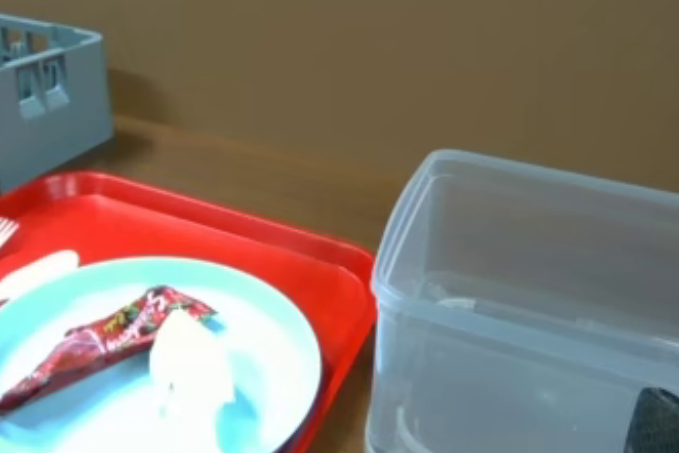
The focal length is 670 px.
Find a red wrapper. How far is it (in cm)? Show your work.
Location: (105, 341)
Opposite edges: (0, 395), (189, 297)
Span in the image = sqrt((189 - 0)^2 + (395 - 297)^2) = 213 px
Real span ≈ 11.9 cm
Distance = focal length * real span / span in the image = 670 * 11.9 / 213 = 37.4 cm
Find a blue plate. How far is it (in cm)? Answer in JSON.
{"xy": [78, 439], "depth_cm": 31.6}
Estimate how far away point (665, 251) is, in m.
0.400
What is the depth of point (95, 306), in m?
0.407
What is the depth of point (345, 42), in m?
0.609
